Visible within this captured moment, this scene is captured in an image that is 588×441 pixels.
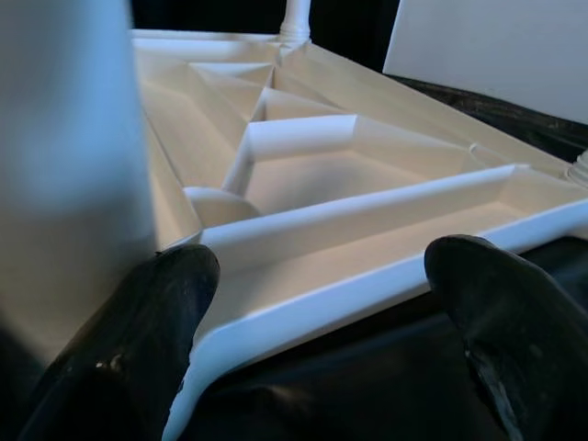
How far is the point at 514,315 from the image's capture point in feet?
0.225

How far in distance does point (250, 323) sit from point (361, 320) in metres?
0.053

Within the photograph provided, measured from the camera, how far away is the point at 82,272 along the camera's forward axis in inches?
3.06

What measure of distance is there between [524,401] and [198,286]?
0.067 meters

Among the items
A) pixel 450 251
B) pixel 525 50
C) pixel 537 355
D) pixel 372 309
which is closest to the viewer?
pixel 537 355

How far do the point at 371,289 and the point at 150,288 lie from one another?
0.084 metres

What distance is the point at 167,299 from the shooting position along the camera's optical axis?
72mm

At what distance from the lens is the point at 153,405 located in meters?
0.065

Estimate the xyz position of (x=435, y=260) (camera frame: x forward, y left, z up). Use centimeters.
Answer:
(9.6, -3.7, -1.1)

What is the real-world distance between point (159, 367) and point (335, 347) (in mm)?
85

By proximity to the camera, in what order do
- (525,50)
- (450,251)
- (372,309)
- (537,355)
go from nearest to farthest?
(537,355) < (450,251) < (372,309) < (525,50)

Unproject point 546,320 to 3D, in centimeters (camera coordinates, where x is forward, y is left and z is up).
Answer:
(6.4, -4.3, -1.8)

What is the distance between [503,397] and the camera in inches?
2.69

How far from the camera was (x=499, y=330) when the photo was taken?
0.071 m

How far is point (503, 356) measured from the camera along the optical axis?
0.069 meters

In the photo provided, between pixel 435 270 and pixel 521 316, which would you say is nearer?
pixel 521 316

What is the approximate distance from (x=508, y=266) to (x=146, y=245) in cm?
8.0

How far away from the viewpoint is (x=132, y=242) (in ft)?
0.273

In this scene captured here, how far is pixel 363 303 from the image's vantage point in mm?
136

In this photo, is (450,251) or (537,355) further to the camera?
(450,251)

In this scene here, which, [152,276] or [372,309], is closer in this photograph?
[152,276]

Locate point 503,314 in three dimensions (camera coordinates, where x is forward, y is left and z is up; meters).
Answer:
(0.071, -0.040, -0.019)
